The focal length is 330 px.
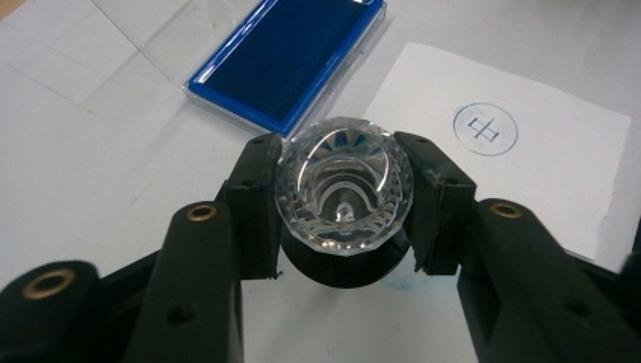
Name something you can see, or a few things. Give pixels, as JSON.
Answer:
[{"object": "clear faceted stamp", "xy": [343, 188]}]

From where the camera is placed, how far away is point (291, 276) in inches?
7.15

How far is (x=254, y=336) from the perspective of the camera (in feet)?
0.559

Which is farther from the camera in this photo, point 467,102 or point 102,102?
point 102,102

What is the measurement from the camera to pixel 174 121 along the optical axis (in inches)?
9.10

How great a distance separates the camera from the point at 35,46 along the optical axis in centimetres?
27.6

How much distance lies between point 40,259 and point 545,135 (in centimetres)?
32.0

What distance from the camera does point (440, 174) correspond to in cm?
8.4

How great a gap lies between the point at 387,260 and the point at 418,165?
1.39 inches

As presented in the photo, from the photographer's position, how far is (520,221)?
0.073 metres

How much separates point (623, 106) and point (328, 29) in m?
0.200

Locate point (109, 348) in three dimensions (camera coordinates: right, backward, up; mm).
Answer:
(-40, -62, -32)

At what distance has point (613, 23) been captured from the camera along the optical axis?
0.236 m

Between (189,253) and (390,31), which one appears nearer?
(189,253)

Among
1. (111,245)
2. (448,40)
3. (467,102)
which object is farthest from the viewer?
(448,40)

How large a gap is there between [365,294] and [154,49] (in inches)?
9.66

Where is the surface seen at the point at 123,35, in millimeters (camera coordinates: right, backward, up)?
(-165, -272, 123)

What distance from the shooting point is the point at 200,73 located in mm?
225
